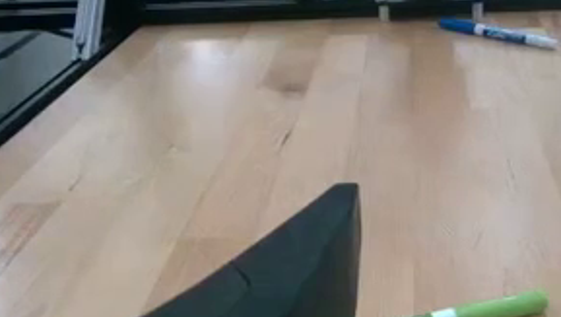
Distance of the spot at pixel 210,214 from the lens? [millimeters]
429 mm or so.
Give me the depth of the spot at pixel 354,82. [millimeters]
Depth: 585 mm.
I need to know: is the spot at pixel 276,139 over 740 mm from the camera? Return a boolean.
False
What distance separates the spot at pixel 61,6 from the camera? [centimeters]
83.2 cm, roughly.
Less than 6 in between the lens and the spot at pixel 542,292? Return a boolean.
False
